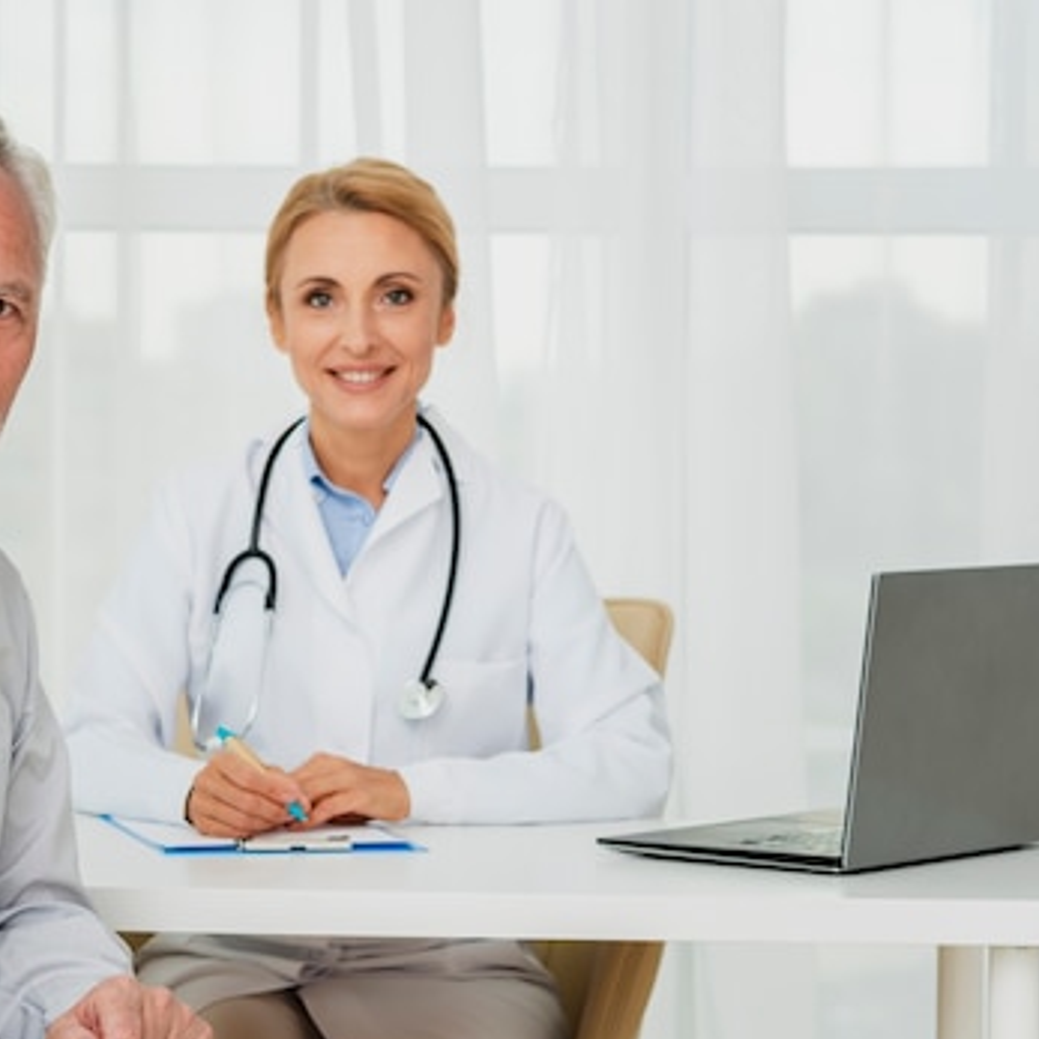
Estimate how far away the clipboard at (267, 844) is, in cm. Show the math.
Edges: (123, 834), (425, 848)
Real size ≈ 24.4 cm
Size in the image = √((425 − 123)² + (848 − 834)²) = 302 px
Focal length ≈ 2580 px
Distance from the camera = focal length × real size ÷ size in the image = 2580 × 24.4 ÷ 302 = 208.5 cm
